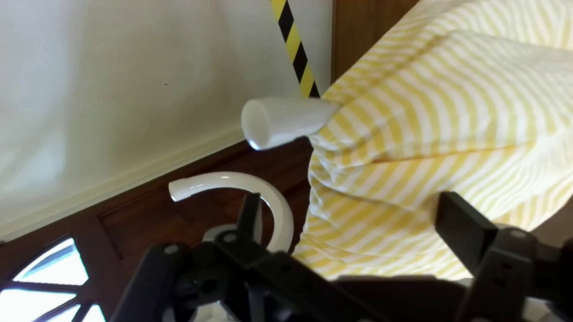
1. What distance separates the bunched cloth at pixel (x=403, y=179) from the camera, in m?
0.149
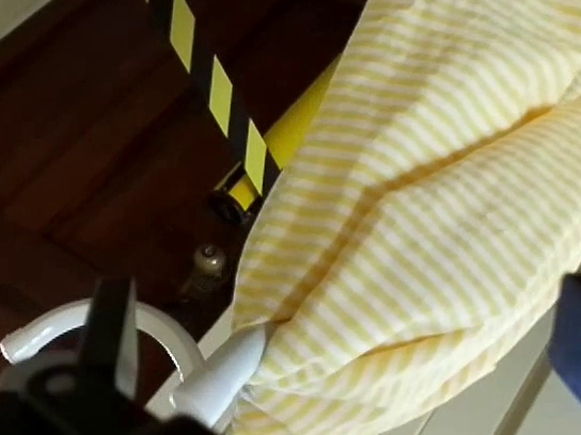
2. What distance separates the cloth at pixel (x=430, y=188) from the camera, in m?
0.322
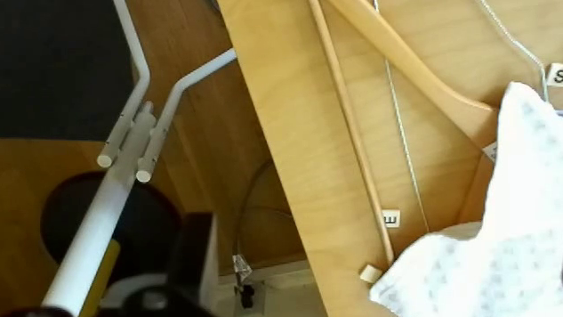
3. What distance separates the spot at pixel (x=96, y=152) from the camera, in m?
1.484
